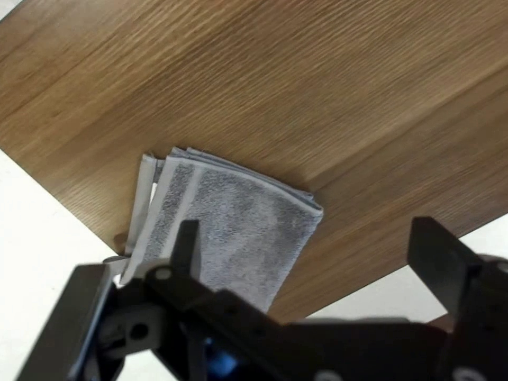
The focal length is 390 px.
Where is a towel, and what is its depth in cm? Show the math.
Pixel: (241, 228)
Endpoints: (133, 210), (304, 245)
Span in pixels = sqrt((304 - 133)**2 + (245 - 210)**2) = 175 px
Real span ~ 17.7 cm
Depth = focal length * real span / span in pixels = 390 * 17.7 / 175 = 39.4 cm
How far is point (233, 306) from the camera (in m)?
0.092
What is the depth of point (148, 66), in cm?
33.5
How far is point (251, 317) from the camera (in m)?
0.088
